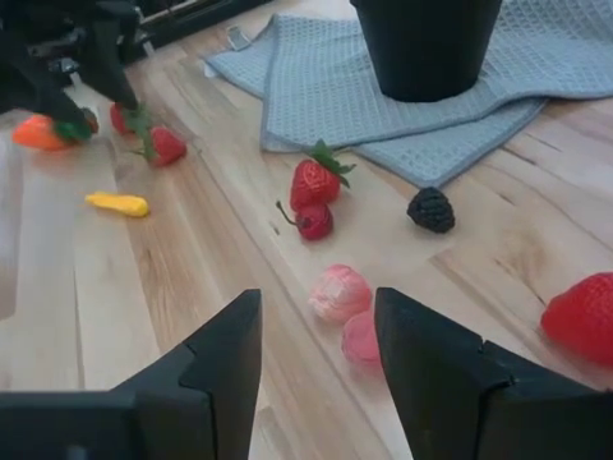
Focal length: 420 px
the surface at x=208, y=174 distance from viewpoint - 34 centimeters.
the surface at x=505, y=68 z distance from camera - 35 centimeters.
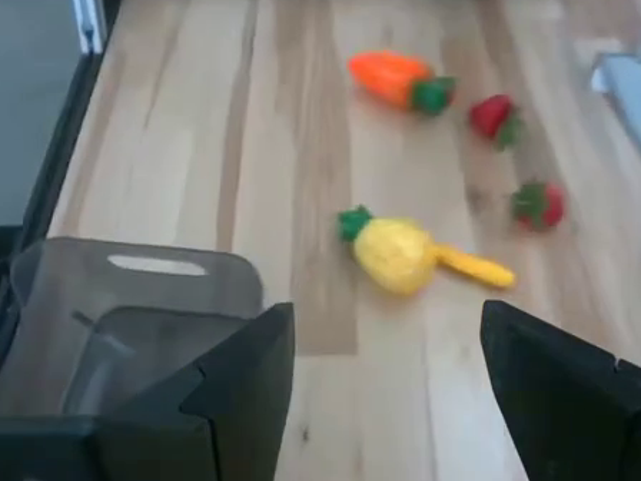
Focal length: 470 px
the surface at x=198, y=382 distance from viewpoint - 7 centimeters.
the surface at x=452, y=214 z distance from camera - 35 centimeters.
